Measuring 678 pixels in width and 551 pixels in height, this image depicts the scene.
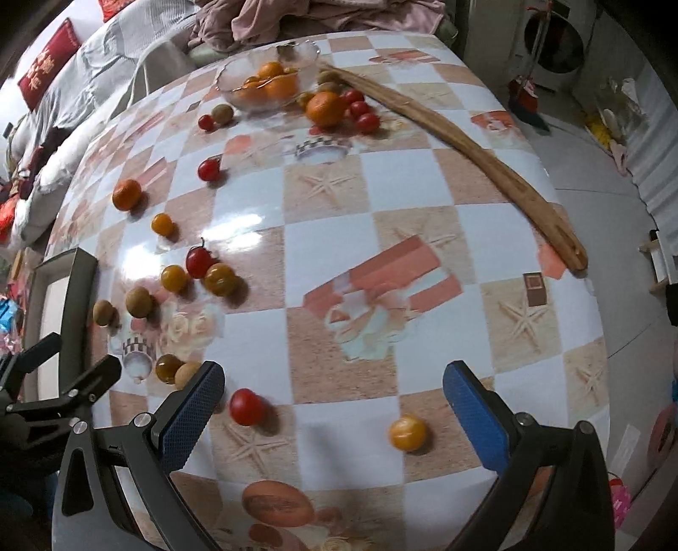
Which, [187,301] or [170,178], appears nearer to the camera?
[187,301]

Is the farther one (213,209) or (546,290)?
(213,209)

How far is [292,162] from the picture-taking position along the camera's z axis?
0.687 ft

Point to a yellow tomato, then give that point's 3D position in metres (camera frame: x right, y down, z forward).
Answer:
(407,433), at (0.042, 0.081, 0.126)

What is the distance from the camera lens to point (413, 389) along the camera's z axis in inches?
5.82

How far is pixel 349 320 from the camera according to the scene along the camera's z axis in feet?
0.541

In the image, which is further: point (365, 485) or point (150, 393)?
point (150, 393)

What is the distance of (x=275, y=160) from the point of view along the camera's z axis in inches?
8.39

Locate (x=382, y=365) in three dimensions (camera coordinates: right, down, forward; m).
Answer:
(0.031, 0.047, 0.155)

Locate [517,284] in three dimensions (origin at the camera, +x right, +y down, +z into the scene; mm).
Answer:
(134, -4, 155)

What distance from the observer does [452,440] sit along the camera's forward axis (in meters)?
0.134

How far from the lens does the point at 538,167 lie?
17.8cm

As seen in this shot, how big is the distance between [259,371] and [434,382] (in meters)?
0.113

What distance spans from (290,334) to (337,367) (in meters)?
0.037

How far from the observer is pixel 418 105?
203mm

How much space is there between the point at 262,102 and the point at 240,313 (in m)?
0.219

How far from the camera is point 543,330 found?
14.2 cm

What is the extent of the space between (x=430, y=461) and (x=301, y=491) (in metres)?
0.087
